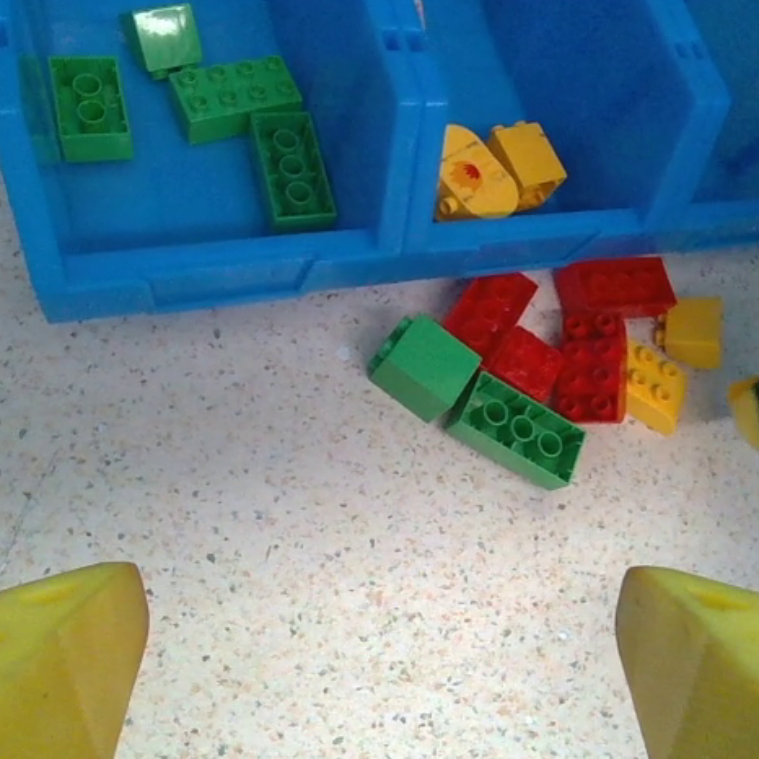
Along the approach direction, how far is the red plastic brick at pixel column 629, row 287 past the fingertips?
about 28.2 cm

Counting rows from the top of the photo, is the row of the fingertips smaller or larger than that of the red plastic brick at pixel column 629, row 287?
larger

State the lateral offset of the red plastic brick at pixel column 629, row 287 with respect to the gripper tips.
right: 14.3 cm

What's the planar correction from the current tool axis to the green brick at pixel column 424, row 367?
right: 2.0 cm, down: 6.3 cm

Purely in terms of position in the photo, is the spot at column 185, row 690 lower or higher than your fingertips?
lower

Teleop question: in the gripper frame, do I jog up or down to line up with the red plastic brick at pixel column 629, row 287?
down

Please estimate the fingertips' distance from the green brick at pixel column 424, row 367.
about 21.0 cm

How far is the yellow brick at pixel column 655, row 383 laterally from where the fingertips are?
right: 15.1 cm

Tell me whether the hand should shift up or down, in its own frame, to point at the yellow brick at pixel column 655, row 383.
down

